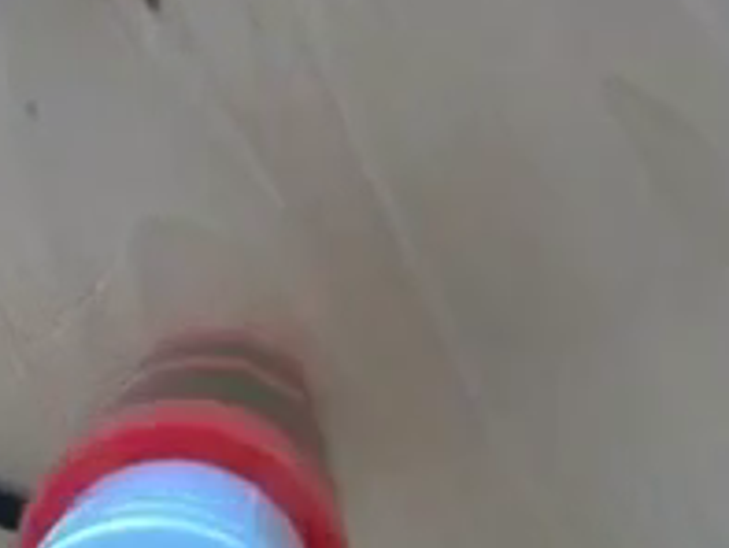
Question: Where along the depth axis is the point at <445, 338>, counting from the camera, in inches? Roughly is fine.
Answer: 8 in

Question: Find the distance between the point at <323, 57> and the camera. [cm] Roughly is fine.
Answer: 19 cm

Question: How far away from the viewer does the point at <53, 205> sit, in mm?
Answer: 185 mm

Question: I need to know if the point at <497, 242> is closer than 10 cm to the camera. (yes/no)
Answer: no

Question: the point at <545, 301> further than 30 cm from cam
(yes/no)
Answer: no

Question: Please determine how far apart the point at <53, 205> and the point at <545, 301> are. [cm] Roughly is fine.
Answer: 8 cm

